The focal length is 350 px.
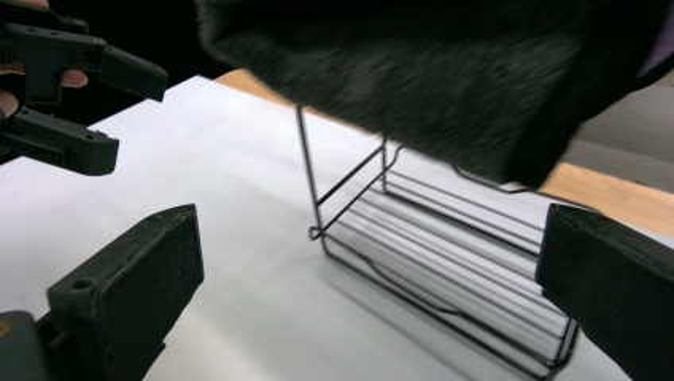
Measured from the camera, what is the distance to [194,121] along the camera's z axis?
0.554m

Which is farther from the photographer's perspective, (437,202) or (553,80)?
(437,202)

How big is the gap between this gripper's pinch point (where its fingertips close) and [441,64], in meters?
0.050

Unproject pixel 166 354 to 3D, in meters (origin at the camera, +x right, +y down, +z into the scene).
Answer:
(-0.135, 0.131, 0.272)

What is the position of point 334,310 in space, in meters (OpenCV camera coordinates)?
(-0.001, 0.101, 0.290)

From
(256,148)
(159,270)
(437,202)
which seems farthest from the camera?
(256,148)

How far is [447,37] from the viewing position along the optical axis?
101mm

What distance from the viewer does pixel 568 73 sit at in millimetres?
83

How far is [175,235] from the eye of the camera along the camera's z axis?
0.077 m

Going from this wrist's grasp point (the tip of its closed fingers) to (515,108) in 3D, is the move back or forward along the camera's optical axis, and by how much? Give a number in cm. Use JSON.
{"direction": "back", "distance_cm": 2.6}

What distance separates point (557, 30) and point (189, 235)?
104 millimetres

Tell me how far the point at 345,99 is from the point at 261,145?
0.387m

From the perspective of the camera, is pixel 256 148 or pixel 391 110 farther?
pixel 256 148

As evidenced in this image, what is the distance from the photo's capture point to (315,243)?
0.345 metres

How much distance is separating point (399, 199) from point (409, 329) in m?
0.149

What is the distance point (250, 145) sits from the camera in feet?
1.600

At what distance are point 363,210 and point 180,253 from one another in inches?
11.87

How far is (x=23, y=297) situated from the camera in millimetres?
326

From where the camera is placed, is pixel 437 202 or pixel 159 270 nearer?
pixel 159 270

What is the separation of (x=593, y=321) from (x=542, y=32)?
2.78 inches

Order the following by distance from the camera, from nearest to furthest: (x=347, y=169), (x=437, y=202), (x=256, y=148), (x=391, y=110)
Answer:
(x=391, y=110), (x=437, y=202), (x=347, y=169), (x=256, y=148)

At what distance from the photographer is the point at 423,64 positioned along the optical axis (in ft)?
0.336

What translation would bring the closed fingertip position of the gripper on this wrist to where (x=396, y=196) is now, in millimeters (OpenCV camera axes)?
(58, 0, 274)

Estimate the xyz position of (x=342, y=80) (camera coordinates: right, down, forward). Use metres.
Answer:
(0.002, -0.037, 0.116)

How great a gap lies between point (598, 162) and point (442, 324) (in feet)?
4.554

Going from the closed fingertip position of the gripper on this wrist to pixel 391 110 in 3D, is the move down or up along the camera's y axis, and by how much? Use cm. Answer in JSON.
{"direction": "up", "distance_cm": 3.1}

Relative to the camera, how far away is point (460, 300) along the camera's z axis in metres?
0.286
